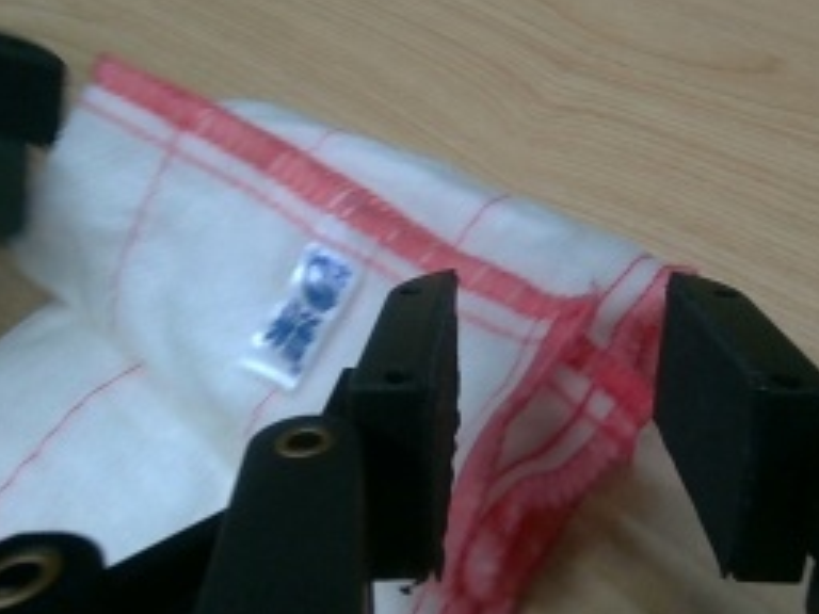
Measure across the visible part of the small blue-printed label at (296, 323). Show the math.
True span ≈ 2.8 cm
Endpoints: (267, 376), (336, 254)
Apparent span = sqrt((336 - 267)^2 + (376 - 254)^2) = 140 px
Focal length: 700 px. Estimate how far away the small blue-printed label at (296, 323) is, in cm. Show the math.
Depth = focal length * true span / apparent span = 700 * 2.8 / 140 = 14.0 cm
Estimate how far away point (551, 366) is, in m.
0.134
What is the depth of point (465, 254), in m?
0.148
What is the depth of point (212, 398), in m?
0.142
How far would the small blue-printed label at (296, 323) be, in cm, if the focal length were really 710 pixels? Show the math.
Depth = focal length * true span / apparent span = 710 * 2.8 / 140 = 14.2 cm
